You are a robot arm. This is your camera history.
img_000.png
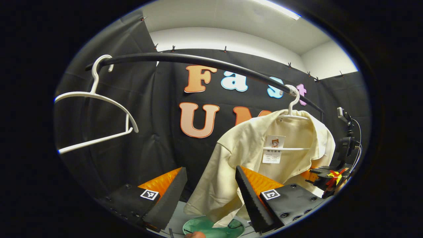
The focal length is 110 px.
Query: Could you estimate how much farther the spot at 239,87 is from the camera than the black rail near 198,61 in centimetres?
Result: 74.8
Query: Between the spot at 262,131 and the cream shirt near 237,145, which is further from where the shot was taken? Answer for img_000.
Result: cream shirt near 237,145
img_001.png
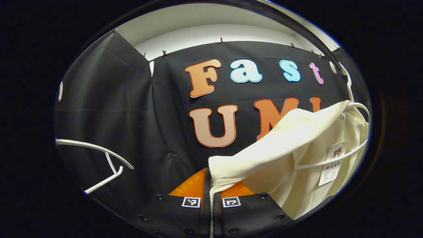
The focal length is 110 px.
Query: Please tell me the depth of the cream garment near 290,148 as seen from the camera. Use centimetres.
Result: 9.5
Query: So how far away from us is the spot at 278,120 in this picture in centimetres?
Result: 65.1
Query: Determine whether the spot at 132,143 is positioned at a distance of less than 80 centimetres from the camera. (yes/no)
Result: Yes
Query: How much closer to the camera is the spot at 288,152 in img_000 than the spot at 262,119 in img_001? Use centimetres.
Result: 45.5
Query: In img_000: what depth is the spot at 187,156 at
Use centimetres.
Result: 91.6
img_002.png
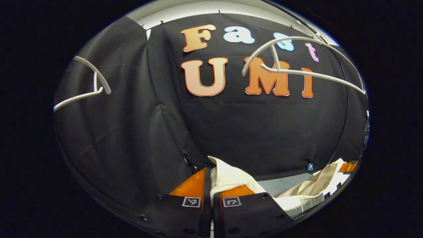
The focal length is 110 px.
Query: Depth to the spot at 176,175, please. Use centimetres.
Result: 82.9
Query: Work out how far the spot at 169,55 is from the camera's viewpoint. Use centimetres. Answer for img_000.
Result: 12.3
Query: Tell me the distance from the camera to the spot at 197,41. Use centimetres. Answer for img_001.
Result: 79.2
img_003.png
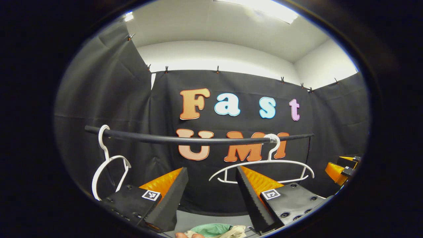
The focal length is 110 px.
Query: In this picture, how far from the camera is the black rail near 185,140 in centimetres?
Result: 19.1
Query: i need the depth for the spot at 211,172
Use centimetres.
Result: 88.2
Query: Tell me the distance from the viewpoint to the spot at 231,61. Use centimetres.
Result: 119.4
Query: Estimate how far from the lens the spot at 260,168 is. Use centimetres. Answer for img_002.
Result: 94.7
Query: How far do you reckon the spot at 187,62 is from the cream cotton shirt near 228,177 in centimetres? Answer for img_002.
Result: 82.5
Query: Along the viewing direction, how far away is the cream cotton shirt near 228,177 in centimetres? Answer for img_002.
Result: 9.0
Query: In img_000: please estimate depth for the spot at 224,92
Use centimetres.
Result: 89.3
